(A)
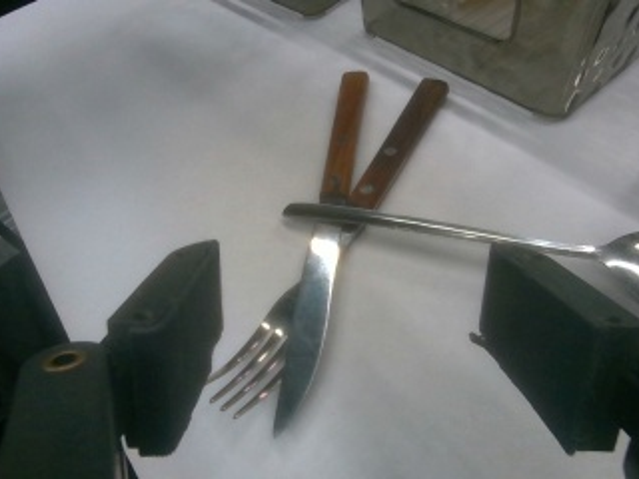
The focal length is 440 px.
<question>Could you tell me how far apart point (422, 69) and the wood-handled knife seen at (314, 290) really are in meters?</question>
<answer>0.164 m</answer>
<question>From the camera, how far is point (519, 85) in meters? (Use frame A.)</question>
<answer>0.221 m</answer>
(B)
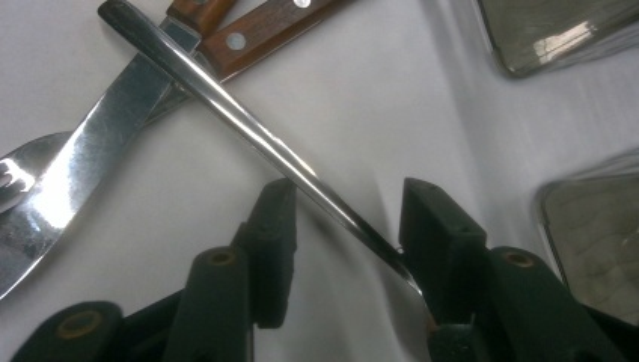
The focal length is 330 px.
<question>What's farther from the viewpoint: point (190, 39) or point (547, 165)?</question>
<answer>point (547, 165)</answer>
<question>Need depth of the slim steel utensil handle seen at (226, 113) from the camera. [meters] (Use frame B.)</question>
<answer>0.097 m</answer>
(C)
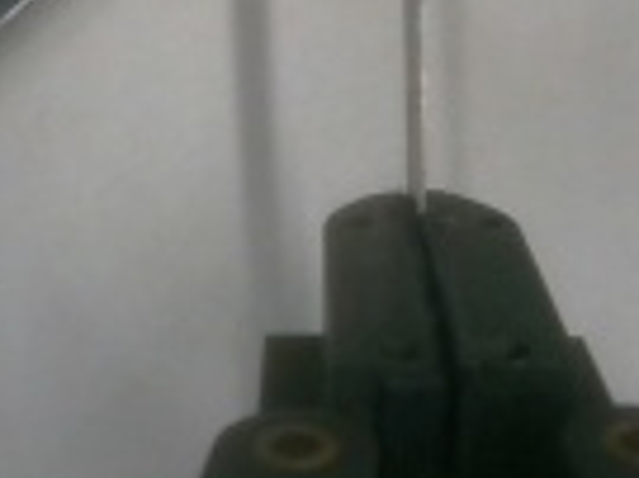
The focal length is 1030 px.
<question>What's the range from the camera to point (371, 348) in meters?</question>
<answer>0.080 m</answer>
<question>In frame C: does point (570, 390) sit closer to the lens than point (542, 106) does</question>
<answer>yes</answer>
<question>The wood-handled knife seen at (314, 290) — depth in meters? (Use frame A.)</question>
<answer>0.182 m</answer>
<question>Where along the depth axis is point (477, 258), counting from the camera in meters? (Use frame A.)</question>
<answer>0.187 m</answer>
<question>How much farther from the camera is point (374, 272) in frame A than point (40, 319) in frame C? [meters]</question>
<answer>0.073 m</answer>
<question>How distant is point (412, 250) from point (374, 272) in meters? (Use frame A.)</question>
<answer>0.020 m</answer>
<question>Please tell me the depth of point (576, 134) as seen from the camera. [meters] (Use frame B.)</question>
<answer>0.139 m</answer>
